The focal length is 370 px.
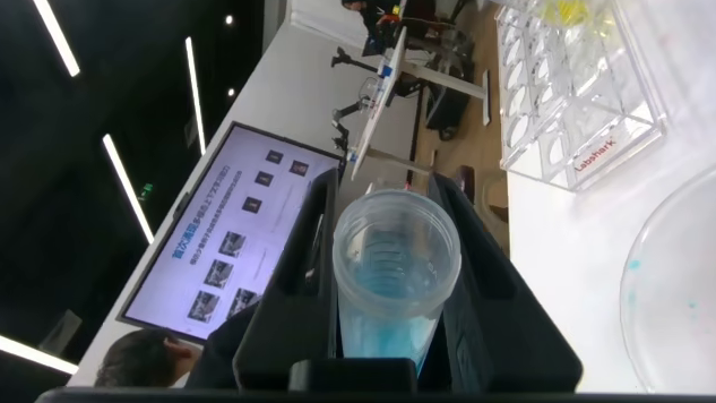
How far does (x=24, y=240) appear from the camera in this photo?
2.972 m

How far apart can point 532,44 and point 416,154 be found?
3.783 m

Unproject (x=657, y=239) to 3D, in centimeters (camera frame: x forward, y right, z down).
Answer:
(11.5, 9.4, 1.2)

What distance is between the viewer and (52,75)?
2.770m

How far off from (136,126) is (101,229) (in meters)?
1.113

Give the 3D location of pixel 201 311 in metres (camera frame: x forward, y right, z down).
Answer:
(2.607, -1.127, 0.796)

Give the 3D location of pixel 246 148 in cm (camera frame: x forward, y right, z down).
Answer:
(332.5, -102.7, -48.2)

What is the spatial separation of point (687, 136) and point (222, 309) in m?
2.810

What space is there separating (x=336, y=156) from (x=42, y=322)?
3201 mm

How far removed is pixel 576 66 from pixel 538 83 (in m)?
0.055

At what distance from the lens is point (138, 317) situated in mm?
2548

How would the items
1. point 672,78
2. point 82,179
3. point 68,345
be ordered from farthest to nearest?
1. point 68,345
2. point 82,179
3. point 672,78

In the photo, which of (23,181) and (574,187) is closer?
(574,187)

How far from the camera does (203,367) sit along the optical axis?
71.5 cm

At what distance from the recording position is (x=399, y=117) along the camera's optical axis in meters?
4.530

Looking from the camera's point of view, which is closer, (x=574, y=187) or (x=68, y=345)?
(x=574, y=187)

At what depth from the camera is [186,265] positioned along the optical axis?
2736 mm

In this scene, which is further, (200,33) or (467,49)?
(200,33)

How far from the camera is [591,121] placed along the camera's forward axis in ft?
0.926

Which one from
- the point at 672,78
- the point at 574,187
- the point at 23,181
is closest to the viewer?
the point at 672,78

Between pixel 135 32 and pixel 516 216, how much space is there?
401.1 cm

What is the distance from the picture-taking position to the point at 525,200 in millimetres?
385

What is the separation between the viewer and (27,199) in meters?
2.894
